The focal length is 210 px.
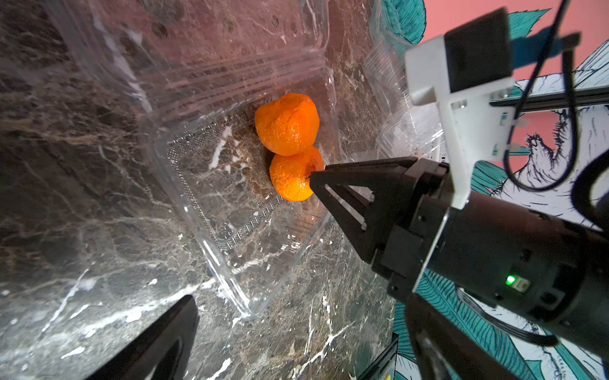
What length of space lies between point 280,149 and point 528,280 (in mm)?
167

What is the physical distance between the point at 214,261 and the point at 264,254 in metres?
0.057

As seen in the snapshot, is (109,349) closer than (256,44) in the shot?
Yes

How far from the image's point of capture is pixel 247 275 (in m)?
0.208

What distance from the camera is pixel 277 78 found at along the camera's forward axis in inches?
8.82

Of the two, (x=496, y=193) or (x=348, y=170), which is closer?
(x=348, y=170)

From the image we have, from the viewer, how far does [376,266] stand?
13.1 centimetres

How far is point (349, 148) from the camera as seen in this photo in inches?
14.21

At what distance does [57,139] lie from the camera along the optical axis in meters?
0.109

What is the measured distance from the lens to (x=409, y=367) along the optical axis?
0.667 metres

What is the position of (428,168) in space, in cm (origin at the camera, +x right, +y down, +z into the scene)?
(8.5, -1.0, 14.0)

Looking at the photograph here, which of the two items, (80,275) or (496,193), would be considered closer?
(80,275)

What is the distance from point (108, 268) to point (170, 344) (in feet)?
0.279

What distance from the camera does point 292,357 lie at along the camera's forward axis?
270mm

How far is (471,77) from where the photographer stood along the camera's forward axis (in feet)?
0.347

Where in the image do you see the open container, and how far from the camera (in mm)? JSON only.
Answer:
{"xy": [217, 263], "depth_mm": 182}

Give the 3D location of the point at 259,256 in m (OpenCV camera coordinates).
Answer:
(-0.040, 0.070, 0.218)

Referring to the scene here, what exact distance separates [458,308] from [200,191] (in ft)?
2.588
